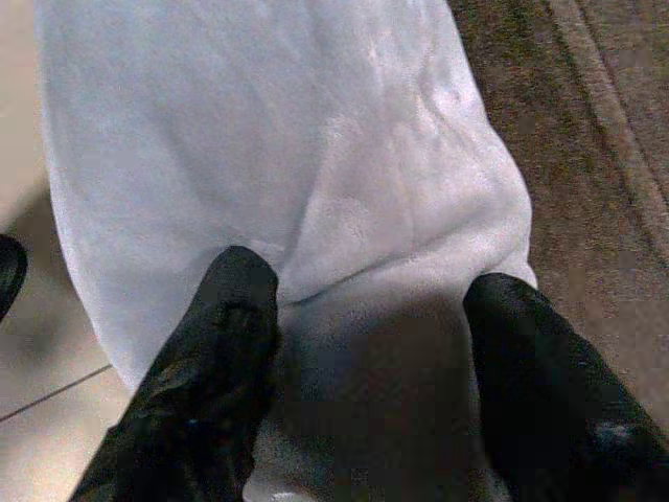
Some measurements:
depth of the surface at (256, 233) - 9.0 centimeters
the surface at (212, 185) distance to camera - 8.6 centimeters
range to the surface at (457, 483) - 7.8 centimeters
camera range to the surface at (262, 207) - 8.7 centimeters
